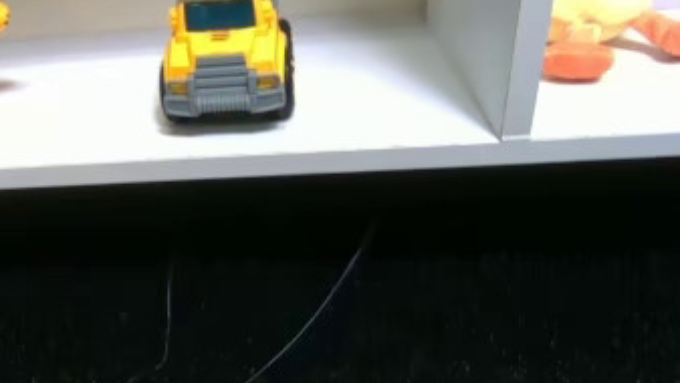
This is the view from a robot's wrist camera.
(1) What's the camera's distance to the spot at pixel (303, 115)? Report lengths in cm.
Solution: 33.4
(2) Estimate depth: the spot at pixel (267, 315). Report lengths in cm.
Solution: 33.9
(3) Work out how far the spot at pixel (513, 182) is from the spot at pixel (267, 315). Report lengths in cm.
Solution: 20.0
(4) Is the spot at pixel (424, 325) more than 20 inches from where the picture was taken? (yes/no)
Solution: No.
